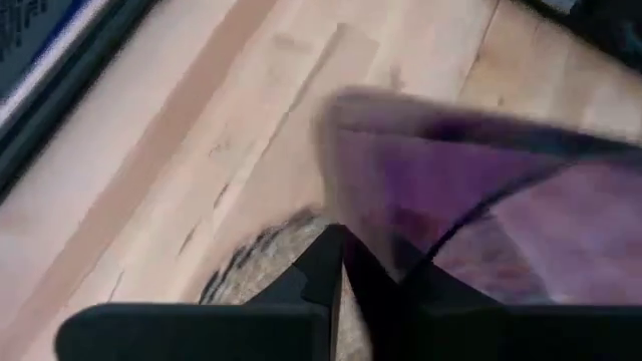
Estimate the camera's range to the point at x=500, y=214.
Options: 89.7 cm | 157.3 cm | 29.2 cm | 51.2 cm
29.2 cm
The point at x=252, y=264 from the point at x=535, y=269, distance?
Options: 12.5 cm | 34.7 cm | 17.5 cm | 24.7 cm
24.7 cm
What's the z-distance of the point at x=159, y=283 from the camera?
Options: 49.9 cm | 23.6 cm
23.6 cm
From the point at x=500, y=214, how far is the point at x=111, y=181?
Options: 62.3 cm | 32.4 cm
32.4 cm
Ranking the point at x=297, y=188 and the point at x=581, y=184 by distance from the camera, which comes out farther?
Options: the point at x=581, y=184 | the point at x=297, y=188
the point at x=581, y=184
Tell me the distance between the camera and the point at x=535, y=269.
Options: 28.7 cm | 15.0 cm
28.7 cm
